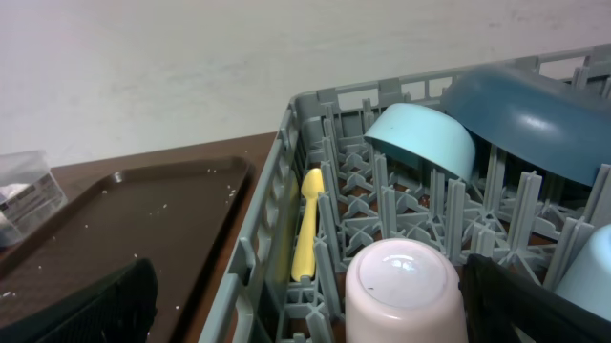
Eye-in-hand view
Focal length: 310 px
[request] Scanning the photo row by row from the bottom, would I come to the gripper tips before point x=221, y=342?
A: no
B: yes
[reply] A: no
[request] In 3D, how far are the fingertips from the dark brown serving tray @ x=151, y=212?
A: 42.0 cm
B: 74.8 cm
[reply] A: 42.0 cm
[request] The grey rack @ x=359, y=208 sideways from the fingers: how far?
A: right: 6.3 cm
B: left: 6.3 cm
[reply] A: right: 6.3 cm
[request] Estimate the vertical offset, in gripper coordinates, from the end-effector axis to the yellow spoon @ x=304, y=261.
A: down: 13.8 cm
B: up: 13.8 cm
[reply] A: down: 13.8 cm
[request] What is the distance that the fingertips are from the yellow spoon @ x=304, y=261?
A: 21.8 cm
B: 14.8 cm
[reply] A: 21.8 cm
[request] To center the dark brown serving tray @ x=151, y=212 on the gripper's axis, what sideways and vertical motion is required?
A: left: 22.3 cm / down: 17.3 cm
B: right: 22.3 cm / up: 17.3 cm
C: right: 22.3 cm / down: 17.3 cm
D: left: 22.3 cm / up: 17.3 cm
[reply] A: left: 22.3 cm / down: 17.3 cm
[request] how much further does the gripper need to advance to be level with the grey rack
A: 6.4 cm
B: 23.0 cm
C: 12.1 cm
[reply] B: 23.0 cm
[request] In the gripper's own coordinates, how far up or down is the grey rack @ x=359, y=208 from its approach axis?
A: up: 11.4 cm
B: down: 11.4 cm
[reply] B: down: 11.4 cm
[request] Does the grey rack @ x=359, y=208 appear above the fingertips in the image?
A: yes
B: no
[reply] A: yes
